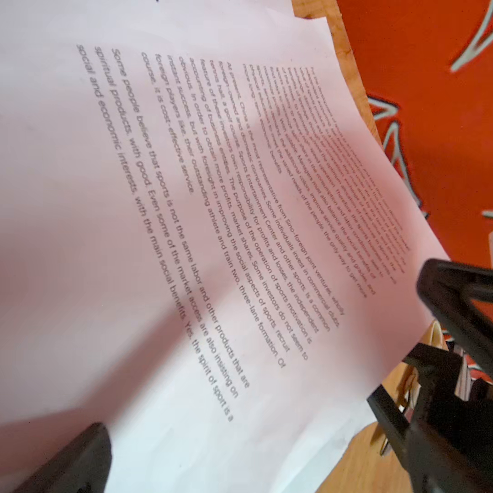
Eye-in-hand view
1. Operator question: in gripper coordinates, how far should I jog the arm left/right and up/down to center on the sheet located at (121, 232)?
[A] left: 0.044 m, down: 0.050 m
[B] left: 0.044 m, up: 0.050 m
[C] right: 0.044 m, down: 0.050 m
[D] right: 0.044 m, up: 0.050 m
B
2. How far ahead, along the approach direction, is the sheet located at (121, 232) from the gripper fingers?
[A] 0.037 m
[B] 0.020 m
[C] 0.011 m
A
